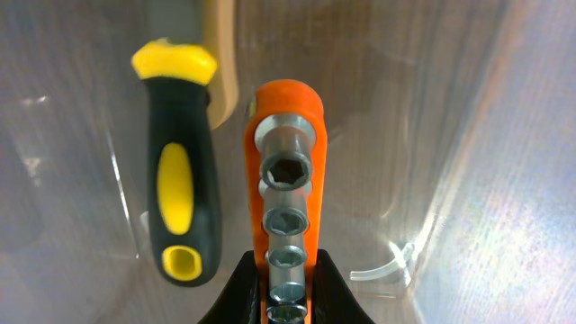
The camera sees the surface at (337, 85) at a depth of 12 centimeters.
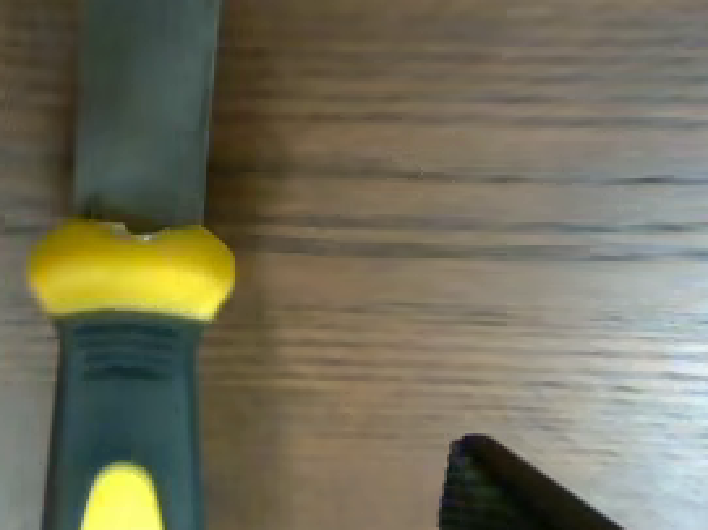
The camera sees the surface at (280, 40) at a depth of 11 centimeters.
